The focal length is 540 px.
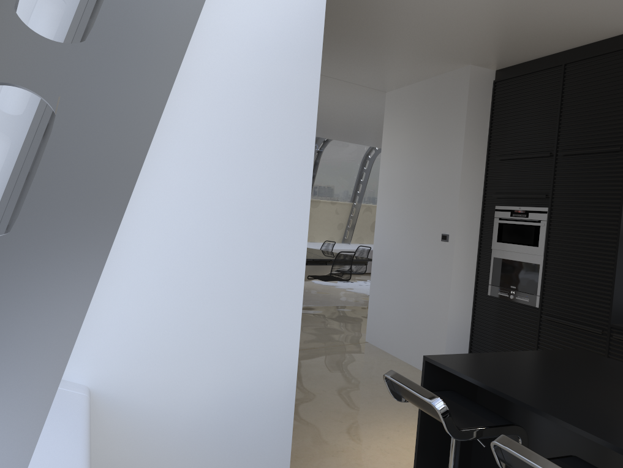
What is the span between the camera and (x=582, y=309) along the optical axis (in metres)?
4.02

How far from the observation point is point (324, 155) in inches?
483

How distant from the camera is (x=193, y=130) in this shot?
2.49 metres

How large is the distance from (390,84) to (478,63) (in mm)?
1225

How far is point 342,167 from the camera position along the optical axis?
12.7m

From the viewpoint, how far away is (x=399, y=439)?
365 cm

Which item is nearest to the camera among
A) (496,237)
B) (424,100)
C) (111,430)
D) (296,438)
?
(111,430)

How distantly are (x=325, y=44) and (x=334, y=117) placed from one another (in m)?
3.57

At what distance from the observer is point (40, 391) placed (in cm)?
80

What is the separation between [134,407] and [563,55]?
13.2 ft

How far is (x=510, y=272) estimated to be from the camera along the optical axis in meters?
4.70

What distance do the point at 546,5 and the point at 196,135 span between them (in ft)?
8.07

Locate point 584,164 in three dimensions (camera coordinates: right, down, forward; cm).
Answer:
(205, -52, 408)

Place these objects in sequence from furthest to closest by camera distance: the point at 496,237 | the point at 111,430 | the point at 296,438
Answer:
the point at 496,237 → the point at 296,438 → the point at 111,430

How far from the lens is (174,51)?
84 centimetres

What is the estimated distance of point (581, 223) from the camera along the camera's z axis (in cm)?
408

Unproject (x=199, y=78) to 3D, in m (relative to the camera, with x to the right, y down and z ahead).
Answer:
(-0.51, -0.71, 2.49)

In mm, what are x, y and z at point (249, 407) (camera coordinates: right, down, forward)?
(-306, 858, 2690)

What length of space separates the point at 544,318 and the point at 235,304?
9.22ft

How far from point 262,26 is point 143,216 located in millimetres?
1056

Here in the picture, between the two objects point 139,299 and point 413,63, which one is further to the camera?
point 413,63

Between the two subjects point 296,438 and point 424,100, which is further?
point 424,100

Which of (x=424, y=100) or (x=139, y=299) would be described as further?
(x=424, y=100)
